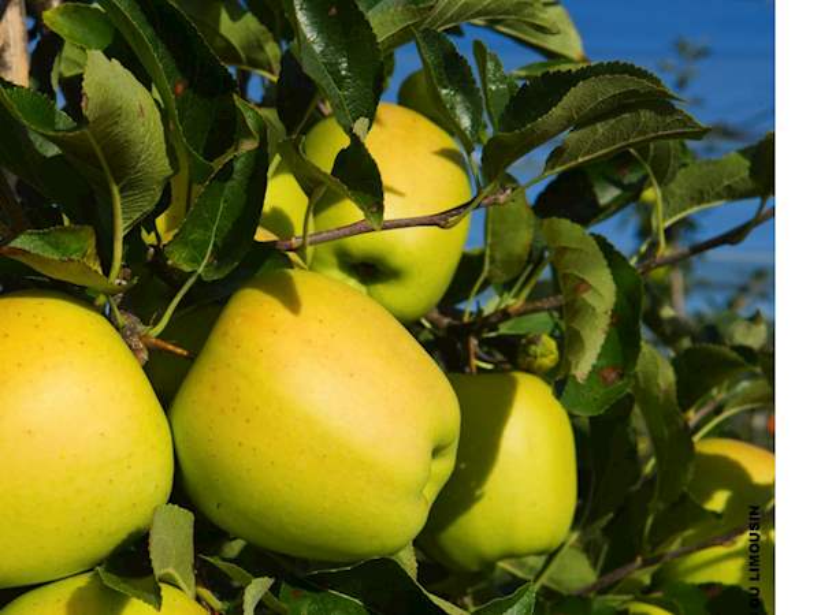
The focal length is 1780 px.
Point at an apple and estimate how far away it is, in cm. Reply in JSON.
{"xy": [314, 421], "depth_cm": 46.5}
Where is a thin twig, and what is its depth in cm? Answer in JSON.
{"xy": [392, 224], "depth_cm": 49.0}
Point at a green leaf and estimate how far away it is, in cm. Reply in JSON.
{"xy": [567, 107], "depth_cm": 47.5}
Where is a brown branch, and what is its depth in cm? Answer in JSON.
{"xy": [642, 268], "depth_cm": 66.0}
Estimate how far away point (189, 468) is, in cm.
47.2
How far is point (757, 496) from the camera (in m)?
0.72
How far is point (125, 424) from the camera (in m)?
0.45
